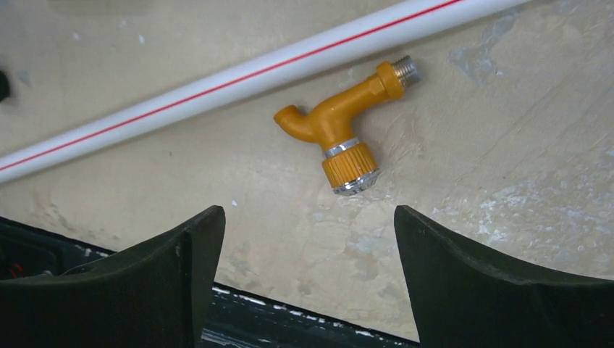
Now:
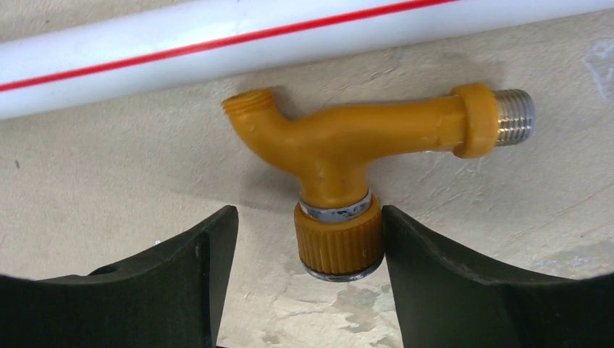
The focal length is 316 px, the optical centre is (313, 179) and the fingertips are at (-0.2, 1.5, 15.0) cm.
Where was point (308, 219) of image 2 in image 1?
[326, 159]
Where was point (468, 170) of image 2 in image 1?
[407, 133]
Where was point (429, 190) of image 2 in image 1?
[388, 149]
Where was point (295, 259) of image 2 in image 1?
[314, 210]
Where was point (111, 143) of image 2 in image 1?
[215, 136]
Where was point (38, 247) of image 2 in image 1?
[169, 209]
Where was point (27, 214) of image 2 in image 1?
[169, 186]
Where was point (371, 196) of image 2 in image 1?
[358, 138]
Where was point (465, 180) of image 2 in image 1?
[408, 140]
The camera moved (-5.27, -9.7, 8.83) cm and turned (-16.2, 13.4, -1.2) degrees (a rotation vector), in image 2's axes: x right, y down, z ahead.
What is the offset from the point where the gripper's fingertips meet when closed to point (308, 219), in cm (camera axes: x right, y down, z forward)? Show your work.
In image 1: (326, 159)
Lens distortion: small
With the camera's turn undone = (326, 159) rotated by (16.2, -13.4, 1.2) degrees = (251, 63)
Disparity in y = 63 - 219 = -156 px
Pixels from centre = 63 - 179 = -116 px
Depth = (focal length * move down - pixels from centre * move ahead) / disparity = (316 * (-9.7) - (-116) * 8.83) / (-156) = (-3065.2 - (-1024.28)) / (-156) = -2040.92 / (-156) = 13.1 cm
Right of the camera = (x - centre x) * depth / focal length = (308 - 313) * 13.1 / 316 = -0.2 cm
Down from the camera = (y - centre y) * depth / focal length = (219 - 179) * 13.1 / 316 = 1.7 cm
From the fingertips = (right, down, depth) - fingertips = (-0.2, 1.7, 13.1) - (-0.2, 1.5, 15.0) = (0.0, 0.2, -1.9) cm
Would closing now pinch that exact spot? maybe
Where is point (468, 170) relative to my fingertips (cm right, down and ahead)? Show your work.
In image 1: (407, 133)
Lens distortion: small
With the camera's turn undone = (407, 133) rotated by (16.2, -13.4, 1.2) degrees = (336, 40)
Disparity in x = 336 - 468 = -132 px
Pixels from centre = 336 - 313 = 23 px
Depth = (focal length * move right - pixels from centre * move ahead) / disparity = (316 * (-5.27) - 23 * 8.83) / (-132) = (-1665.32 - 203.09) / (-132) = -1868.41 / (-132) = 14.2 cm
Right of the camera = (x - centre x) * depth / focal length = (468 - 313) * 14.2 / 316 = 7.0 cm
Down from the camera = (y - centre y) * depth / focal length = (170 - 179) * 14.2 / 316 = -0.4 cm
From the fingertips = (right, down, depth) - fingertips = (7.0, -0.4, 14.2) - (-0.2, 1.5, 15.0) = (7.2, -1.9, -0.8) cm
Would closing now pinch that exact spot? no
